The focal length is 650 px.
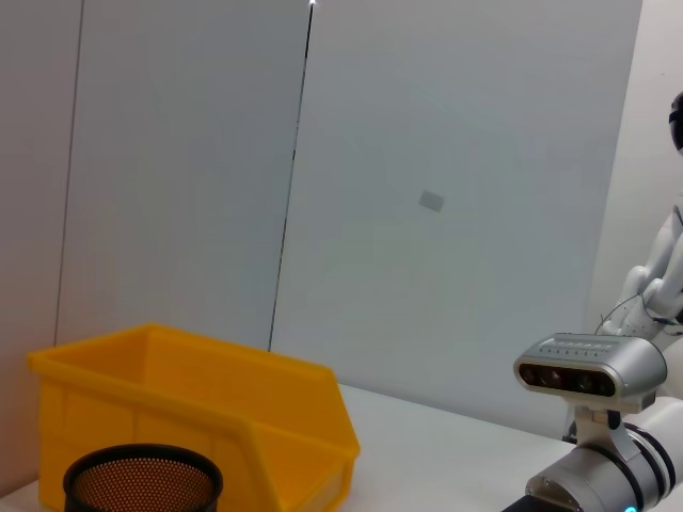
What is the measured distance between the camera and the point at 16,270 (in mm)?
491

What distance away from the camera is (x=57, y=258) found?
526mm

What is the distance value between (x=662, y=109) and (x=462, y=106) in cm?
189.2

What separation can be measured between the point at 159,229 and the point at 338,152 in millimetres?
310

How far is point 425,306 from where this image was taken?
0.848 meters

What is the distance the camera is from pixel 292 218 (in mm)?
898

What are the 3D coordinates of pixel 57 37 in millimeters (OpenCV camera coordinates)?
(-206, -165, 488)

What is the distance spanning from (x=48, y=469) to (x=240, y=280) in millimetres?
363

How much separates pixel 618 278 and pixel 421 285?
1.789 metres

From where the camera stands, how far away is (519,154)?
0.797m

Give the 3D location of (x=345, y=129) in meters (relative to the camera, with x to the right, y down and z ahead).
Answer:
(0.014, -0.173, 0.865)

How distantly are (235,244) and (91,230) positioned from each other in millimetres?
247

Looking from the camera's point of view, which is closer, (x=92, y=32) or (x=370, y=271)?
(x=92, y=32)

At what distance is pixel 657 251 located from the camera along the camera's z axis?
204.2cm

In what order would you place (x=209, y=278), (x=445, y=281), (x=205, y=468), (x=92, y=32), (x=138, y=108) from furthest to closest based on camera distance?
1. (x=445, y=281)
2. (x=209, y=278)
3. (x=138, y=108)
4. (x=92, y=32)
5. (x=205, y=468)

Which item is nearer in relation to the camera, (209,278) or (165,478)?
(165,478)

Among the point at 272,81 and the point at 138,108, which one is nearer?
the point at 138,108

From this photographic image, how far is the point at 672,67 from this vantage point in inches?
96.15

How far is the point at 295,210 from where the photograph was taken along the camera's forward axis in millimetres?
897

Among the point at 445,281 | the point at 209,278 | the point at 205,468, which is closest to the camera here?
the point at 205,468

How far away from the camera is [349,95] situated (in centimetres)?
85.9

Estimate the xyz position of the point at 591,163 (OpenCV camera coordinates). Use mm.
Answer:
(303, -112, 772)

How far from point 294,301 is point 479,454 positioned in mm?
329
